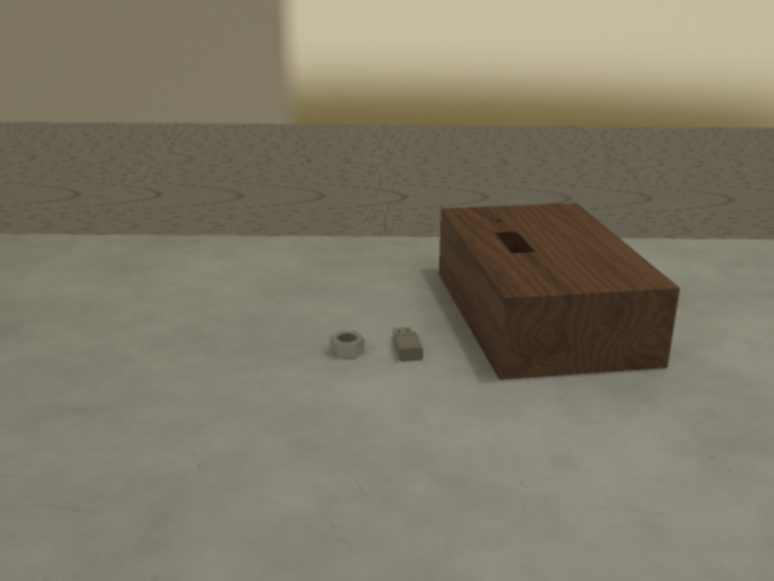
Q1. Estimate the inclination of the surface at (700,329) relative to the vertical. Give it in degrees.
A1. About 90 deg.

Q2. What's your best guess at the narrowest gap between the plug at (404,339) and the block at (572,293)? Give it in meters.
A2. About 0.040 m.

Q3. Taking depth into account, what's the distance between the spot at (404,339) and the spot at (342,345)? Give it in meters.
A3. About 0.040 m.

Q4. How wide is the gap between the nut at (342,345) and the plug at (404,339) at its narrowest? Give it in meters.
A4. About 0.019 m.

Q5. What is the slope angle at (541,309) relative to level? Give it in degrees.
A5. About 90 deg.

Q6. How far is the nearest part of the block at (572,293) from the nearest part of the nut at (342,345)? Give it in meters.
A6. About 0.074 m.

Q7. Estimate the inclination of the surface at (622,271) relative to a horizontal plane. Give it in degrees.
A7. About 0 deg.

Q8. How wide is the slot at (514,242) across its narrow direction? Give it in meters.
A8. About 0.017 m.

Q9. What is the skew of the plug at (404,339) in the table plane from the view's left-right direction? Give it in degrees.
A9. About 81 deg.

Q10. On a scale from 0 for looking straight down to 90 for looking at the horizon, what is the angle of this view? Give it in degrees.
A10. About 67 deg.

